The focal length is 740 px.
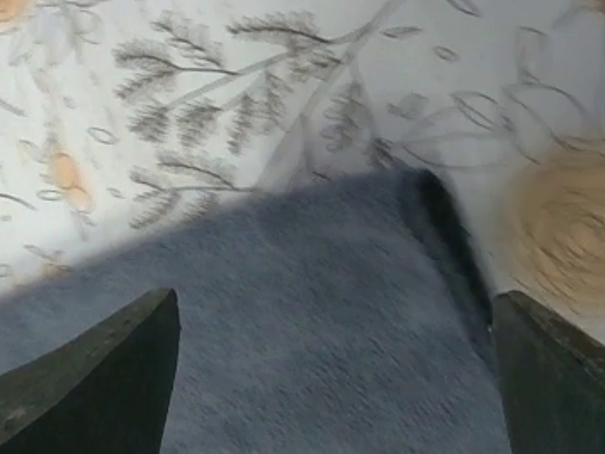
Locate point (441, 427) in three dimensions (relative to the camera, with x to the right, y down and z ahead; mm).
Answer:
(36, 52, 190)

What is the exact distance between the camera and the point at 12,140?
23.9cm

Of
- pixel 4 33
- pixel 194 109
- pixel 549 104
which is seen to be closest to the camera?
pixel 549 104

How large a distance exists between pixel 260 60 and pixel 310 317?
0.069 meters

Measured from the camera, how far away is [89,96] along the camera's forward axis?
0.213 metres

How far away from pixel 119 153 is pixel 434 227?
9.8cm

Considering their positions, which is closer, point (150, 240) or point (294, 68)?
point (294, 68)

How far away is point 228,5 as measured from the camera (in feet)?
0.576

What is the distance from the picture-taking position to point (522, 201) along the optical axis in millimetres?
155

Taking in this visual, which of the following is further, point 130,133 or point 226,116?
point 130,133

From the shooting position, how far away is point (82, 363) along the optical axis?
10.3 centimetres

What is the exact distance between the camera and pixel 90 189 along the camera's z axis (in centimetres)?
22.8

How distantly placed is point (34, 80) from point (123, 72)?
37 mm

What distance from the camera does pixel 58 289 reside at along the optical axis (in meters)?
0.257

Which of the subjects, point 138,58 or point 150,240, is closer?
point 138,58

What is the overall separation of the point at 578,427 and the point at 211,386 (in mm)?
150

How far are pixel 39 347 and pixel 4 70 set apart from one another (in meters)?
0.104

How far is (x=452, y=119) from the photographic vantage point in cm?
15.6

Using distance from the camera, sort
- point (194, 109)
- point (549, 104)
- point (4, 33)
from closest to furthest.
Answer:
point (549, 104) < point (194, 109) < point (4, 33)

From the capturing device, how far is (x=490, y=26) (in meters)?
0.144

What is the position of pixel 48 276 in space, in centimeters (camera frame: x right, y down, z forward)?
(-8.7, 1.7, 25.8)

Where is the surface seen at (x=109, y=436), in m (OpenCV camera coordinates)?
(-0.027, 0.030, 0.106)

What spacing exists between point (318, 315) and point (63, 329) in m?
0.111
